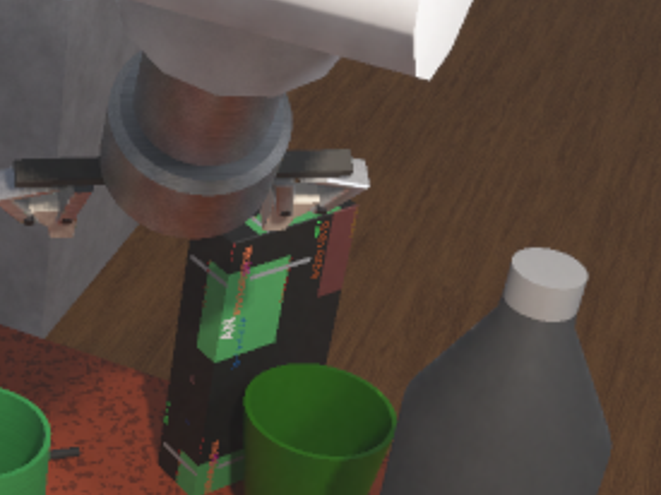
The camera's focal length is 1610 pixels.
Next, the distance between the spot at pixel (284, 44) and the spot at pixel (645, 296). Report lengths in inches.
Around 94.3 inches.
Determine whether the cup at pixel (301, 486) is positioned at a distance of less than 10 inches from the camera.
No.
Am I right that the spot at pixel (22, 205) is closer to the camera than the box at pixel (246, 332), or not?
Yes.
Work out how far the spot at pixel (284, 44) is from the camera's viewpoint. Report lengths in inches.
Somewhere near 18.9 inches.
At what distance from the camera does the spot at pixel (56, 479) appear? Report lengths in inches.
About 38.4 inches.
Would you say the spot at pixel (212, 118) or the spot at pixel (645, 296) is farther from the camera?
The spot at pixel (645, 296) is further away.
